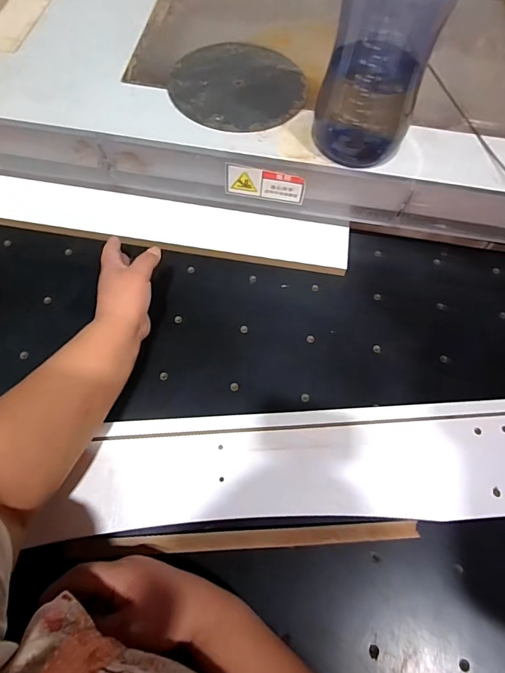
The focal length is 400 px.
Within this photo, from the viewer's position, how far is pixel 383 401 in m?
0.468

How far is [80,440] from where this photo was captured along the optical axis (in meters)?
0.372

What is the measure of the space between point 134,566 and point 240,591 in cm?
12.2

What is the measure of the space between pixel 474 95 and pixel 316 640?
69.7 cm

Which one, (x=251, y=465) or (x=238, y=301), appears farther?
(x=238, y=301)

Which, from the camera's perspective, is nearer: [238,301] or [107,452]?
[107,452]

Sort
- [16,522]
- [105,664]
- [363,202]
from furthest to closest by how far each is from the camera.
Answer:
[363,202] → [16,522] → [105,664]

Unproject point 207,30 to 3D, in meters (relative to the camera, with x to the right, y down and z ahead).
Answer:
(-0.064, -0.438, 0.579)

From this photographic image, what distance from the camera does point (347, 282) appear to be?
1.747 ft

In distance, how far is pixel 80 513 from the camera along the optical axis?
15.37 inches

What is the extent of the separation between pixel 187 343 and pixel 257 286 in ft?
0.392

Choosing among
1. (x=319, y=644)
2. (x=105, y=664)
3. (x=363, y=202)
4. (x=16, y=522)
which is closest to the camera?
(x=105, y=664)

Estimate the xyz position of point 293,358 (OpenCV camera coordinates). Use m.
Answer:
(0.050, 0.027, 0.492)

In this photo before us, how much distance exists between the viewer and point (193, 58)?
0.552 meters

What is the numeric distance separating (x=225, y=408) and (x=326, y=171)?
30.5 cm

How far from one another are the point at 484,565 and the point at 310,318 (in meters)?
0.320

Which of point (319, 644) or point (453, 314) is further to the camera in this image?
point (453, 314)

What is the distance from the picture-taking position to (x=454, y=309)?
1.719 feet

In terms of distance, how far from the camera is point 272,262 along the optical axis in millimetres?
547

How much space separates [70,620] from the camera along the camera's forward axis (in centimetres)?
26.6

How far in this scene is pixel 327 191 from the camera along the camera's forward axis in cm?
50.8

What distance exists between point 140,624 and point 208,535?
0.105 meters

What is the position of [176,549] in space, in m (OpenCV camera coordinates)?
(-0.074, 0.208, 0.394)
